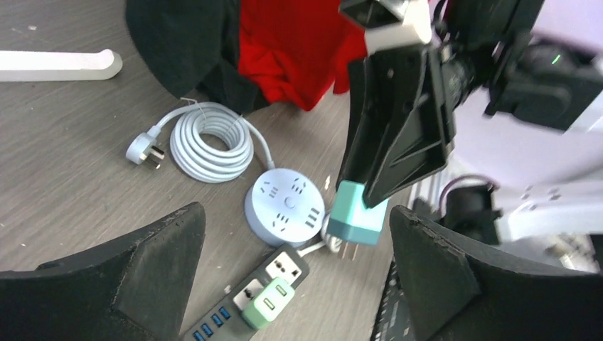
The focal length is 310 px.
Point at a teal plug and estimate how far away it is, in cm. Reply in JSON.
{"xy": [260, 312], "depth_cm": 27.7}
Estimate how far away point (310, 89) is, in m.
0.501
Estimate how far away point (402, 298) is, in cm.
45.6
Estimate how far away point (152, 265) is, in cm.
9.6
